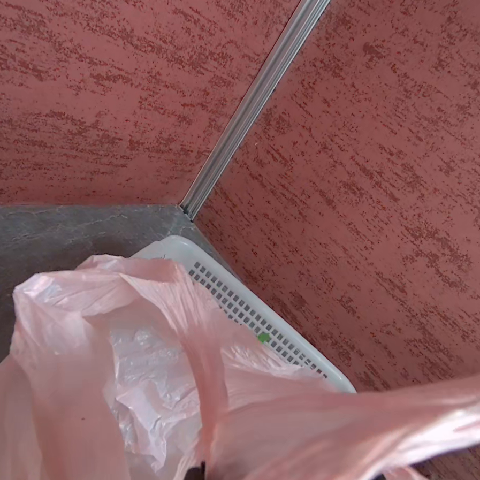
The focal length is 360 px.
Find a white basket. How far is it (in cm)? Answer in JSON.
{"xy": [245, 309], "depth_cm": 52.9}
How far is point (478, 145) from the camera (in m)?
0.571
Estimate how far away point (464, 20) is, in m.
0.558
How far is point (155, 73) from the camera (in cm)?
54.9
